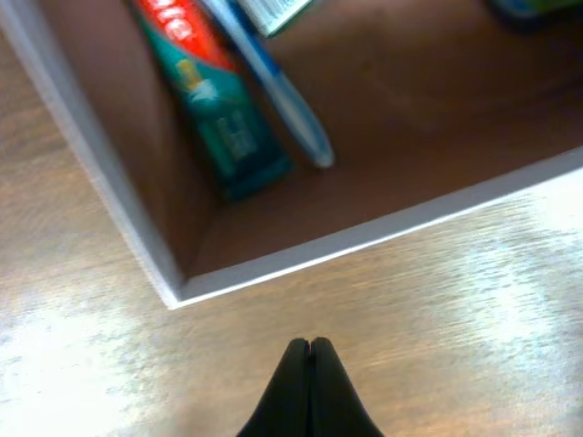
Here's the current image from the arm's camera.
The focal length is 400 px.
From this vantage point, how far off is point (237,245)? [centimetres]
13.9
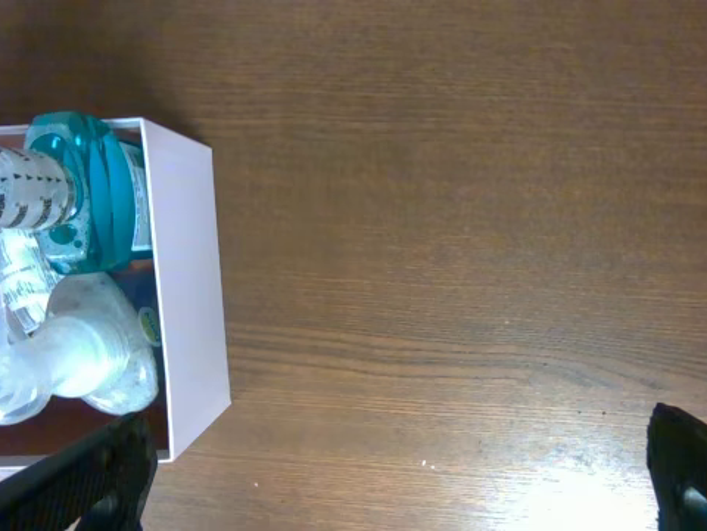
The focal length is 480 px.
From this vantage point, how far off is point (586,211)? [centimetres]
32.8
